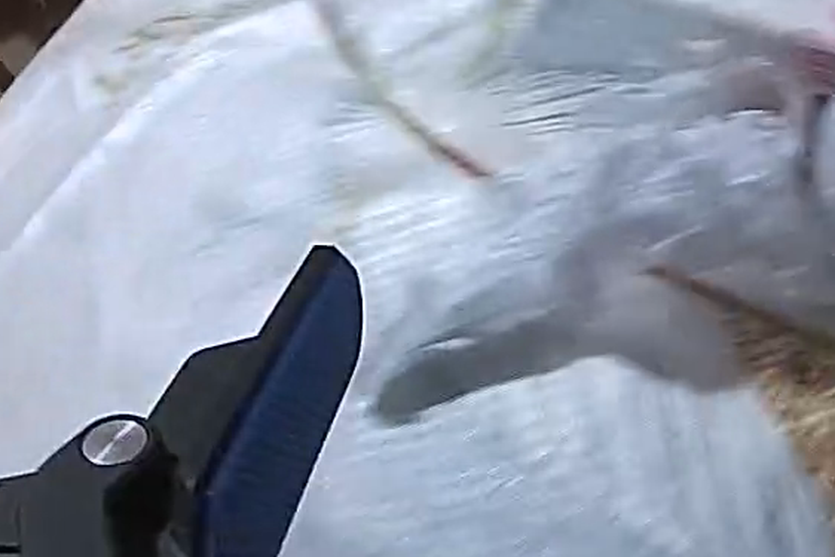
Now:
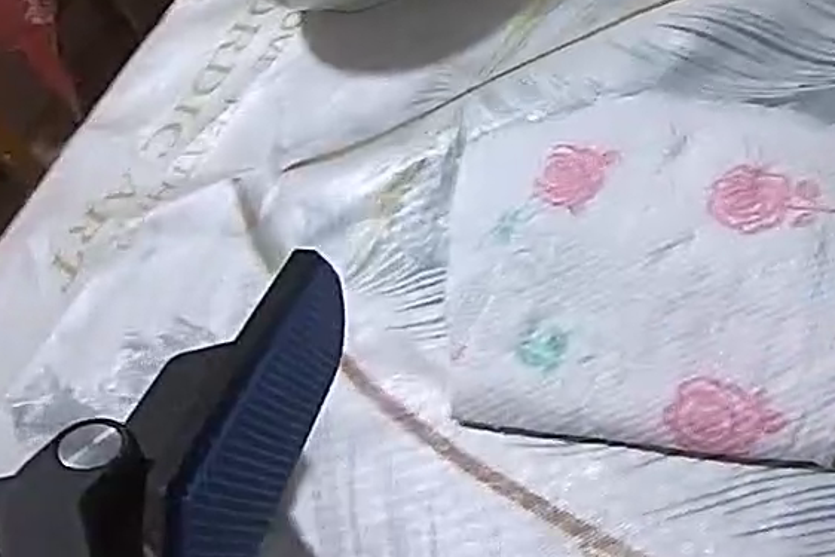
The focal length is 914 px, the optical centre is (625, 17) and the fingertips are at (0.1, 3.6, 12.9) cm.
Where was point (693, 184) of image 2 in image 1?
[809, 7]
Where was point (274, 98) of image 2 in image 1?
out of view
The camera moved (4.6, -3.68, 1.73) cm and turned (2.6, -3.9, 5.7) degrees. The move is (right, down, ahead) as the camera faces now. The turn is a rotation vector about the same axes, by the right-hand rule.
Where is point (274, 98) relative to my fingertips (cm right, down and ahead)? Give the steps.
Same point in image 1: out of view, so can't triangulate
Estimated depth ≈ 30.6 cm
Right of the camera ≈ -12.5 cm
Down from the camera ≈ 2.9 cm
Offset = (right, down, depth) - fingertips = (-12.5, 2.9, 30.6) - (0.1, 3.6, 12.9) = (-12.6, -0.7, 17.7) cm
Between the fingers? no
